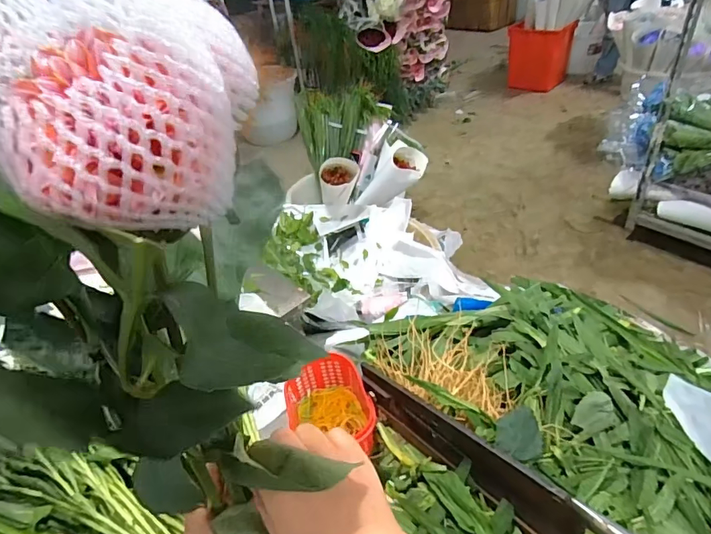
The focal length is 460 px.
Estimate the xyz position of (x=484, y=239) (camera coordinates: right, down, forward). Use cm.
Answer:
(63.8, -13.4, 229.5)

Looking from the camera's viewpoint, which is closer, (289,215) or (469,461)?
(469,461)

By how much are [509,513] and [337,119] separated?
1.780 meters

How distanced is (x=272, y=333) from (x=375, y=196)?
4.961 feet

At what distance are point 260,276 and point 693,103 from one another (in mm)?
1985

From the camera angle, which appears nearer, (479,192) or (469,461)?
(469,461)

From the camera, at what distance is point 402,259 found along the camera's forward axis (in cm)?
156.4

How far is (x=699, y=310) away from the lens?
174.2 cm

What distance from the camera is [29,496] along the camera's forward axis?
686 millimetres

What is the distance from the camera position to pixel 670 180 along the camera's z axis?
1.906 m

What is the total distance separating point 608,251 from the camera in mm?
2096

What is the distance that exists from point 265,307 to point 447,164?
2.089 metres

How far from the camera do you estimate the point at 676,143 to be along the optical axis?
185.5 centimetres

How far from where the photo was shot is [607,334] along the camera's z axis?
0.951 metres

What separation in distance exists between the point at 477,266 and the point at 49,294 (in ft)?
6.763

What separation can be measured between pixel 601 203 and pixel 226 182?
2385 millimetres

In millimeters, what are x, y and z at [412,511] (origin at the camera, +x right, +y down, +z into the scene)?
(81, 351, 667)

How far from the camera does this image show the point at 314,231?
169.8 cm

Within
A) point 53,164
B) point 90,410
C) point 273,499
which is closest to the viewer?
point 53,164

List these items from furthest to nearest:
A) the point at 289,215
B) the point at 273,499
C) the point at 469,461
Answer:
the point at 289,215
the point at 469,461
the point at 273,499

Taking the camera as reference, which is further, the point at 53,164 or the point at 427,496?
the point at 427,496

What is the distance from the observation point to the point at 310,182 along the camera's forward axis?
7.068ft

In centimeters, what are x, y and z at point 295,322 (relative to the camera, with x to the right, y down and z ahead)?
(-14.8, 13.7, 114.8)
